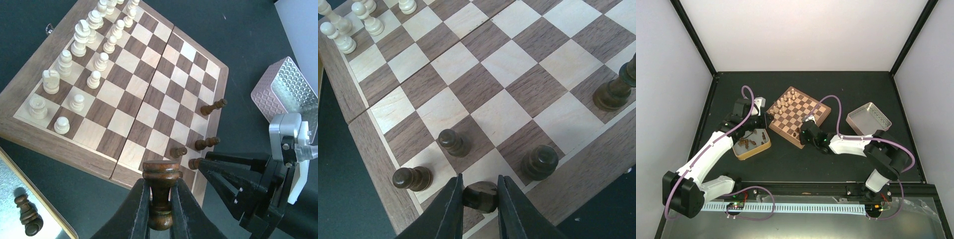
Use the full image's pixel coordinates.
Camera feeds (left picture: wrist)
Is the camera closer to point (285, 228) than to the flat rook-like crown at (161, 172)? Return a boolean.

False

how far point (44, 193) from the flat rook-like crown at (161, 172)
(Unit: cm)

My estimate is 19.9cm.

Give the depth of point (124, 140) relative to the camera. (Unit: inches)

Maybe 9.9in.

